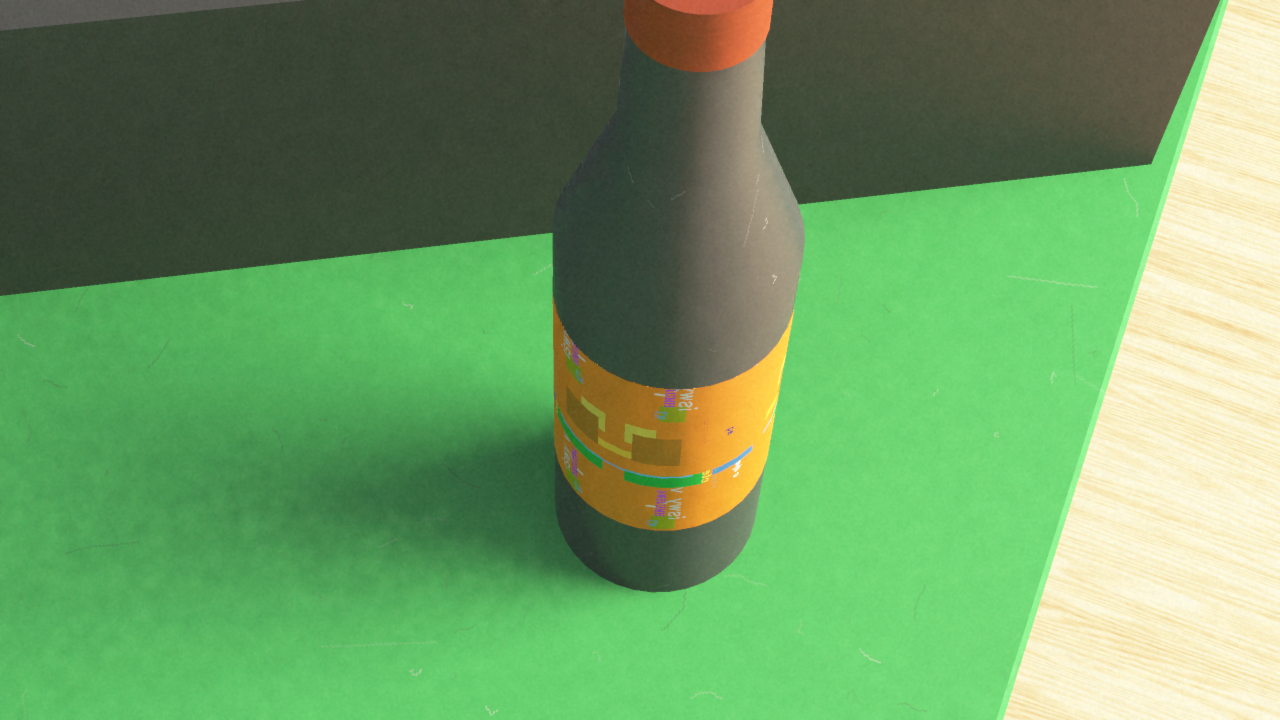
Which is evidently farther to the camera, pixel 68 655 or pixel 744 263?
pixel 68 655

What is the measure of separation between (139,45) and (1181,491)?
0.991 metres

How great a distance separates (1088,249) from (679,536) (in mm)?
187

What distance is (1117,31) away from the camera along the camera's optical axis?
587mm

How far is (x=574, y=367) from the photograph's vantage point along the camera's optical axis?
1.575 feet

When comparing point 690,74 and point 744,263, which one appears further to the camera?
point 744,263

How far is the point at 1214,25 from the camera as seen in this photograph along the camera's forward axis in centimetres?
68.4

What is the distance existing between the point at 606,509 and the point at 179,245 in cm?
17.0

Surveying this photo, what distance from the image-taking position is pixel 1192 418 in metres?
1.386

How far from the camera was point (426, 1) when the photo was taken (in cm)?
52.7

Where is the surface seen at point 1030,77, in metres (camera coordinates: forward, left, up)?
(0.600, -0.120, 0.087)

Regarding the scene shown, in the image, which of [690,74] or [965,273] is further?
[965,273]

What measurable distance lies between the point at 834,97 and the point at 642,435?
0.156 metres

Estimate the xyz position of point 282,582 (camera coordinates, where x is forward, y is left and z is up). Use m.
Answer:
(0.561, 0.103, -0.064)

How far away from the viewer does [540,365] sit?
0.602m

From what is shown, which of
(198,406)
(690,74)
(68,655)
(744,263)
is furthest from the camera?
(198,406)

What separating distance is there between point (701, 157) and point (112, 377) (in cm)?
25.7

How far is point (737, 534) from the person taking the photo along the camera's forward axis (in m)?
0.554

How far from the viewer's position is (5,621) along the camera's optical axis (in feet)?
1.811

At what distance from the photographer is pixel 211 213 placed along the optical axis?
59.1 centimetres

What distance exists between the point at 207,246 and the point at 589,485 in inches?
6.35

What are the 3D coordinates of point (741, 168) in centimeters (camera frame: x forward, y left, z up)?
(42.2, -2.2, 4.2)

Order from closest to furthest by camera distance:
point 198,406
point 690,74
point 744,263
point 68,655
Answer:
point 690,74
point 744,263
point 68,655
point 198,406
